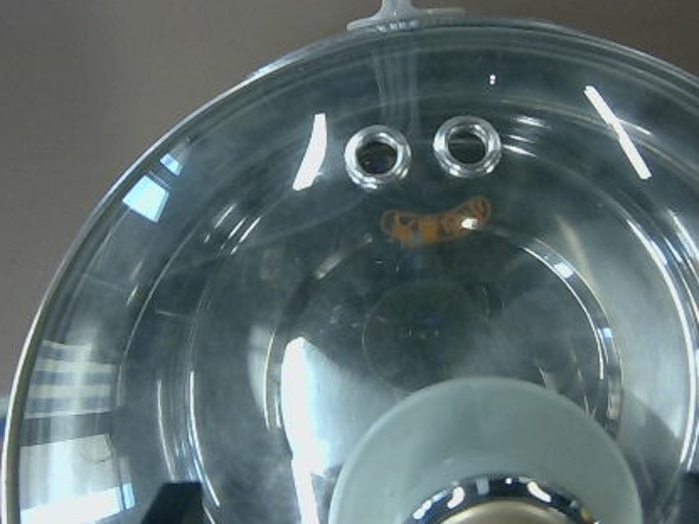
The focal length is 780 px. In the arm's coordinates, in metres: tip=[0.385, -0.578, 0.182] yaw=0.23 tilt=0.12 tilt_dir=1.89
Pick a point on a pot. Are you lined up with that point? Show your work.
Pot: pixel (484, 228)
Where the gripper would land: (436, 491)
Error right in the picture ~ 0.024 m
Error up in the picture ~ 0.053 m
Picture right, in the arm's axes = (cos(yaw), sin(yaw)) = (cos(0.23), sin(0.23)) = (0.974, 0.228)
Picture up, in the arm's axes = (-sin(yaw), cos(yaw)) = (-0.228, 0.974)
Move = error right * picture right + error up * picture up = 0.024 * (0.974, 0.228) + 0.053 * (-0.228, 0.974) = (0.011, 0.057) m
Goal = tip + move = (0.385, -0.578) + (0.011, 0.057) = (0.396, -0.521) m
Length of the move = sqrt(0.011**2 + 0.057**2) = 0.058 m
Lined up (within 0.02 m)? 0.058 >= 0.02, so no
